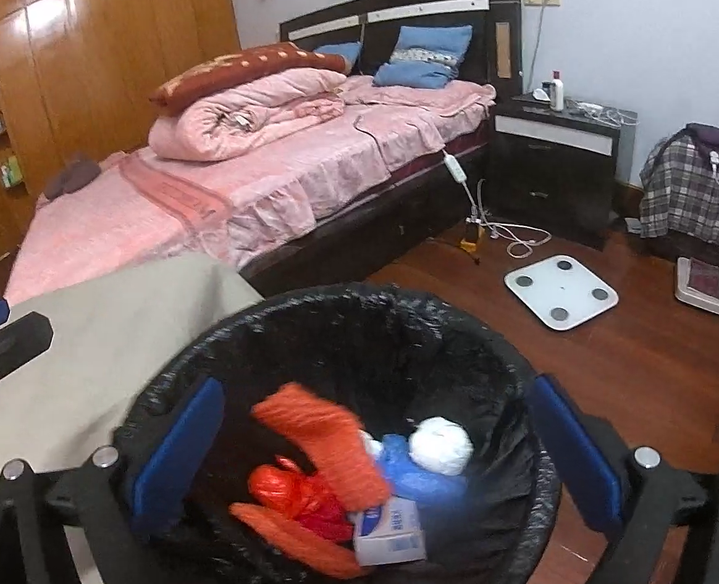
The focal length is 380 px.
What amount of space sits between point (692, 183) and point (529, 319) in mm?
738

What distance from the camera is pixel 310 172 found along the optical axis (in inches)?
39.27

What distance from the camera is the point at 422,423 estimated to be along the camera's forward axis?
0.336 metres

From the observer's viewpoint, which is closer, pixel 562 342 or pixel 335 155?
pixel 562 342

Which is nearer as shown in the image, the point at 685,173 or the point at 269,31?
the point at 685,173

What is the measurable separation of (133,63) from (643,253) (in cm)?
367.9

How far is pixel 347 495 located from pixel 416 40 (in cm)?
179.7

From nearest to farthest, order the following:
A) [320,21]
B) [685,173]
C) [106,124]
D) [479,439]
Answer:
1. [479,439]
2. [685,173]
3. [320,21]
4. [106,124]

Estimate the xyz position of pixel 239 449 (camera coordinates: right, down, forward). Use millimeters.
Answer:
(-117, 154, 335)

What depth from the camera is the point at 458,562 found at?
0.208 meters

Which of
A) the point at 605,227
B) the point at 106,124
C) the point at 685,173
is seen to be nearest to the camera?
the point at 685,173

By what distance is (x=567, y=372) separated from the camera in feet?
2.668

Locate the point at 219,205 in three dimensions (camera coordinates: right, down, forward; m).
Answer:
(-0.350, -0.212, 0.881)

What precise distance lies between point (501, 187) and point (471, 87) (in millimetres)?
475

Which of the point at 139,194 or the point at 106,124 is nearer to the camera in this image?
the point at 139,194

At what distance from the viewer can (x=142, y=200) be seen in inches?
39.26

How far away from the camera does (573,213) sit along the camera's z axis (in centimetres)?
117.7

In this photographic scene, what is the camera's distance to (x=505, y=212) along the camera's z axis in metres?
1.394

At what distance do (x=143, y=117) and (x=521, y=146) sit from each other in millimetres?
3014

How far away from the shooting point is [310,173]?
3.274ft

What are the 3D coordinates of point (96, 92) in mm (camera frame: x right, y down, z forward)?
(-2208, -1602, 2244)

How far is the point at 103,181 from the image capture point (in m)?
1.415

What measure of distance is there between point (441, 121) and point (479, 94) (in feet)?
1.002
